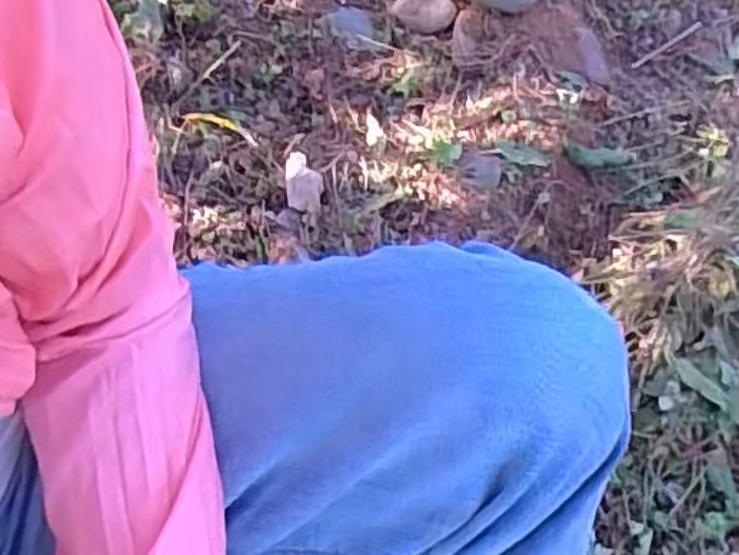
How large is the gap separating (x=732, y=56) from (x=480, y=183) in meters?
0.495

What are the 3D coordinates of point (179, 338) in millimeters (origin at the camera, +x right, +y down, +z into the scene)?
(-95, 30, 404)

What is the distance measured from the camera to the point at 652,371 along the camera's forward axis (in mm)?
964

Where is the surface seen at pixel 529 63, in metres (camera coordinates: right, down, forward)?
(0.204, -0.273, 1.046)

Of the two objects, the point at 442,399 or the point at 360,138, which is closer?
the point at 442,399

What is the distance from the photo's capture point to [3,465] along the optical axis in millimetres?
416

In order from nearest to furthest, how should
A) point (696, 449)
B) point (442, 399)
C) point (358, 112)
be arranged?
point (442, 399) → point (696, 449) → point (358, 112)

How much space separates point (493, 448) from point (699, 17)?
1.062 meters

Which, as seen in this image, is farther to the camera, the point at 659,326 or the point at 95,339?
the point at 659,326

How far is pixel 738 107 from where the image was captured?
118.7cm

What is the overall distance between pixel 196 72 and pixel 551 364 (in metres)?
0.762

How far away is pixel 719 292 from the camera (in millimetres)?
937

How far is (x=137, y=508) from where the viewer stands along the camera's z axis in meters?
0.366

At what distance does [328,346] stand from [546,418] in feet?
0.347

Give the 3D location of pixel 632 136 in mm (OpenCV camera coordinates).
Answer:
(361, -193, 1130)

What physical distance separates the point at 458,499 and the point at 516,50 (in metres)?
0.799

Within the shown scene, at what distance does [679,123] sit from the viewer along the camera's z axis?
1.144 metres

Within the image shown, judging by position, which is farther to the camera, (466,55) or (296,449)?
(466,55)

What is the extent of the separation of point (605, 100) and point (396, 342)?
0.850 meters

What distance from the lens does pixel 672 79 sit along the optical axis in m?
1.185

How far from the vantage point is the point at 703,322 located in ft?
3.100

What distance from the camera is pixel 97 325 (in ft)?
1.229

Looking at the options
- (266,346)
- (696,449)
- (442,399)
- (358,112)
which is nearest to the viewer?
(442,399)
